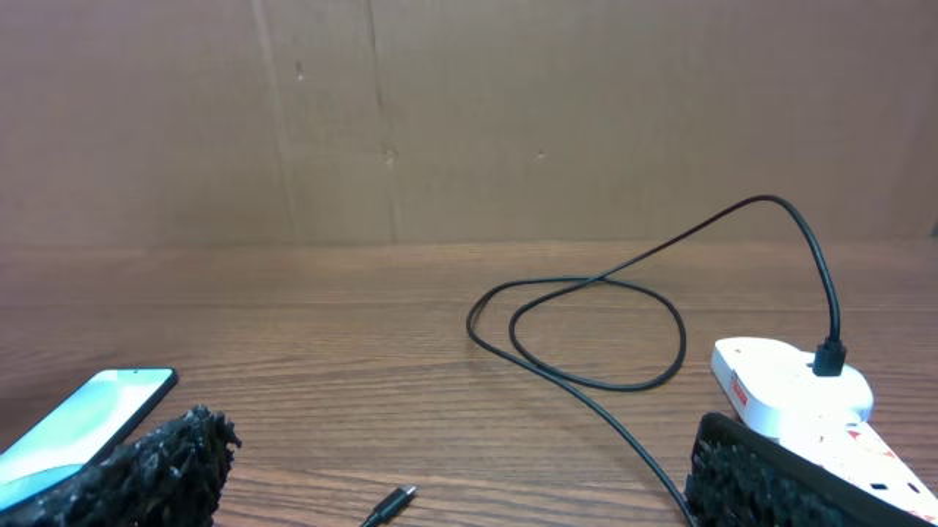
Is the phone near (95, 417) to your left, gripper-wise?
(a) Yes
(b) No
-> (a)
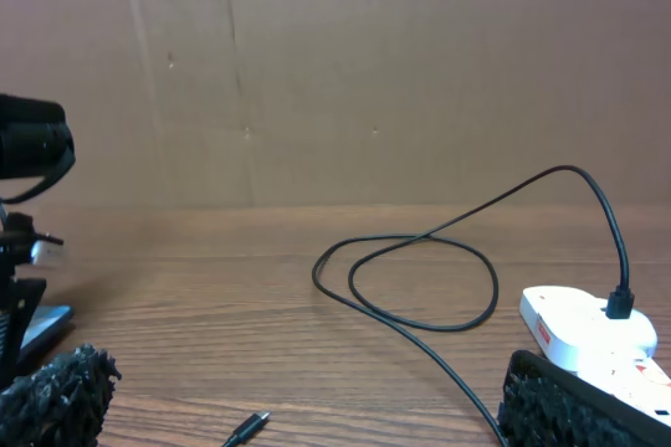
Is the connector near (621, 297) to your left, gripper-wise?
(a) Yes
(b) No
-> (b)
